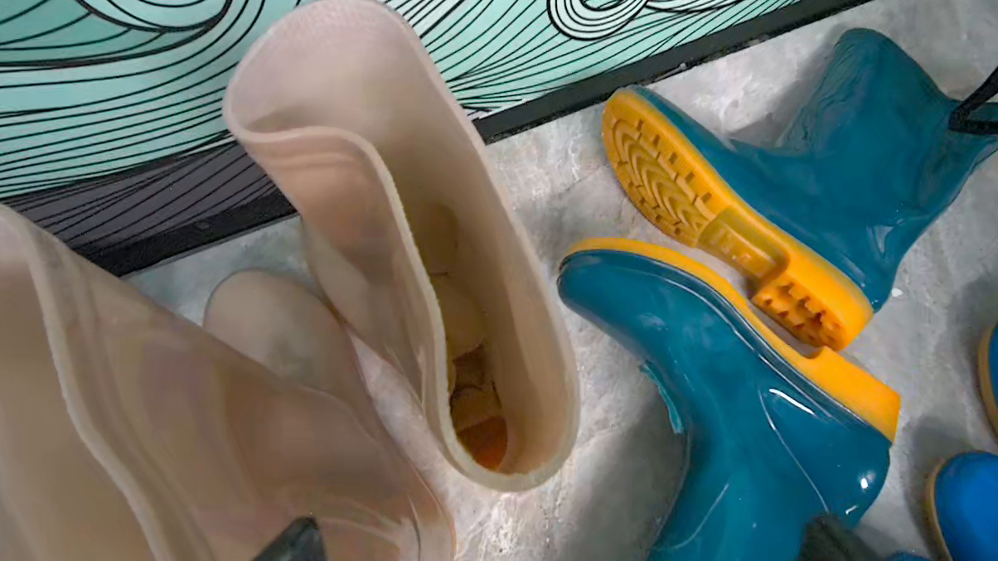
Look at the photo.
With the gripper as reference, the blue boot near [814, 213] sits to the right.
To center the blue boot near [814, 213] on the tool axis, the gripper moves 18 cm to the right and 9 cm down.
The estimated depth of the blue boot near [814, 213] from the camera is 39 cm.
